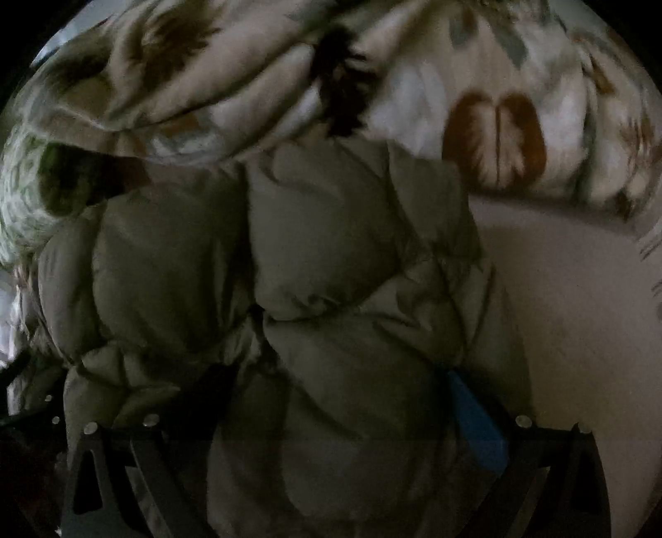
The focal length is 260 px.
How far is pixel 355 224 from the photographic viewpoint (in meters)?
0.095

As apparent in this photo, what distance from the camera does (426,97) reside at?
15.7 cm

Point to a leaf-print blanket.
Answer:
[455, 83]

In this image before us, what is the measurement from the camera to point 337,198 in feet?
0.315

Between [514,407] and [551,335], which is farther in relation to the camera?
[551,335]

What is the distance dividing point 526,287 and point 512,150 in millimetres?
130

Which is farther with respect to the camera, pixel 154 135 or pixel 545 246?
pixel 545 246

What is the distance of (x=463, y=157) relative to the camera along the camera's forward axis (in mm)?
189

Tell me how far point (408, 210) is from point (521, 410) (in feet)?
0.390

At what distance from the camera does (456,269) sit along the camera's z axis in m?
0.110

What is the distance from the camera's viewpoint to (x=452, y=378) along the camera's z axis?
0.098m

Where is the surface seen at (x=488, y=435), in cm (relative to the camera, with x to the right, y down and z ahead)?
(5.2, 5.0, 6.5)

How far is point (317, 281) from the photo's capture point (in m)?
0.094

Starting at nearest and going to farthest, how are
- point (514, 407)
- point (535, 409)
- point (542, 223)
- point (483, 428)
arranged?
point (483, 428), point (514, 407), point (535, 409), point (542, 223)

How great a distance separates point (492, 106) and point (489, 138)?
0.032 metres

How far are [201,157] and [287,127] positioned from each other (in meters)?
0.078

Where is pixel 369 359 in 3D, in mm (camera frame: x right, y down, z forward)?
(13, 26, 93)

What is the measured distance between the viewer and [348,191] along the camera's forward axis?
0.320ft
